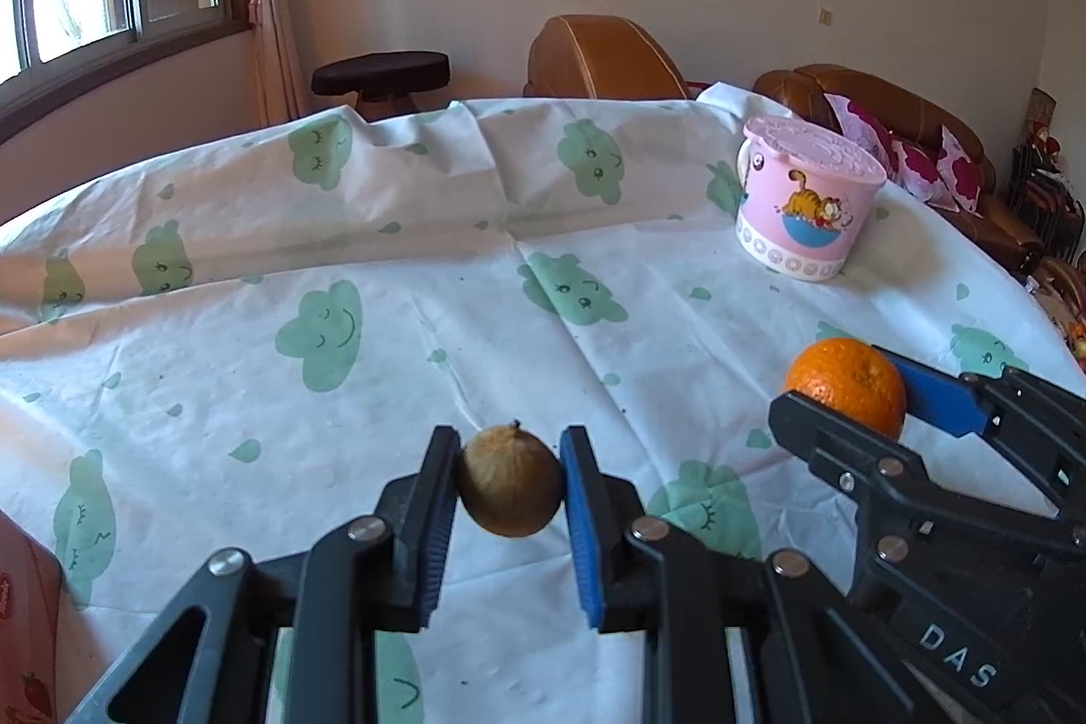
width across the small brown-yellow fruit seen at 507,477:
1 inch
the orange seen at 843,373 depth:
4 inches
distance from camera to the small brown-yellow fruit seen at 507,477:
4 inches
